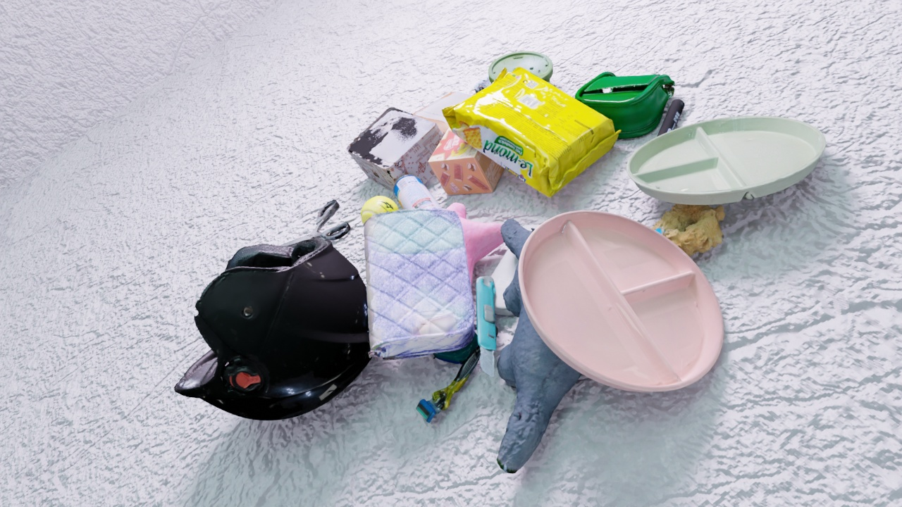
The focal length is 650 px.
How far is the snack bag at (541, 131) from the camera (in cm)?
99.2
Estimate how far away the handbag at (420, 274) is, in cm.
83.3
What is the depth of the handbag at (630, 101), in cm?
101.2
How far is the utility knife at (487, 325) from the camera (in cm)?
79.4
